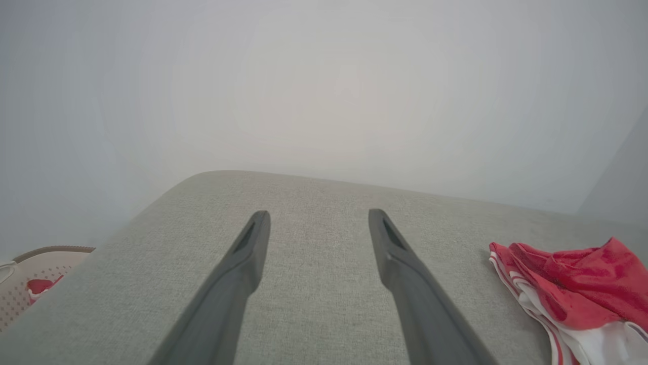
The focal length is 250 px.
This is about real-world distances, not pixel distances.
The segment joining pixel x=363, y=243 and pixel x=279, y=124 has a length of 404 millimetres.
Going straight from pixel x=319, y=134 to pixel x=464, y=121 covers 353 millimetres.
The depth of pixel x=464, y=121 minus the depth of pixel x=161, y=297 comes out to 359 millimetres.
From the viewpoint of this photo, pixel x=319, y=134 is 624 millimetres away.
